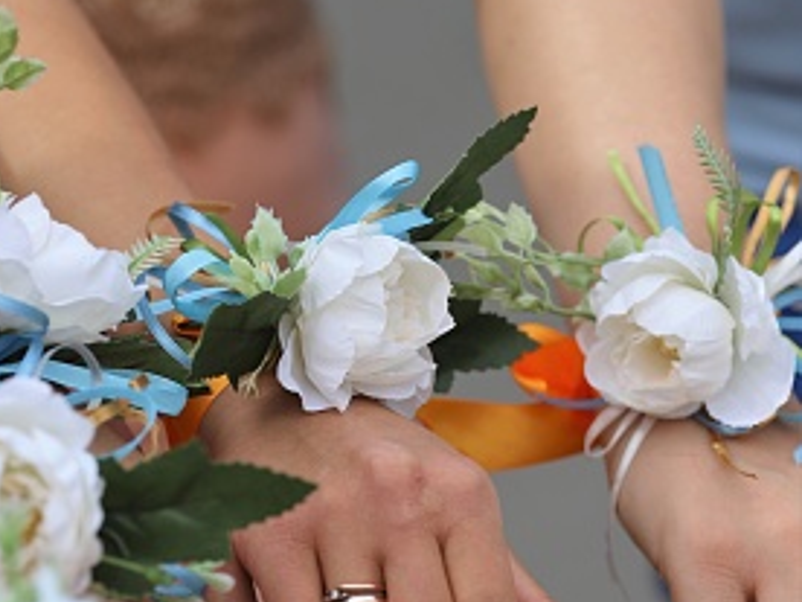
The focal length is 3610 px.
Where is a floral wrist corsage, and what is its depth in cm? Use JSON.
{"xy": [344, 292], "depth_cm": 86.5}
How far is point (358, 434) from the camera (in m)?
0.878
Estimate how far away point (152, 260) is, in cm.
86.6
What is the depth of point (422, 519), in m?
0.865
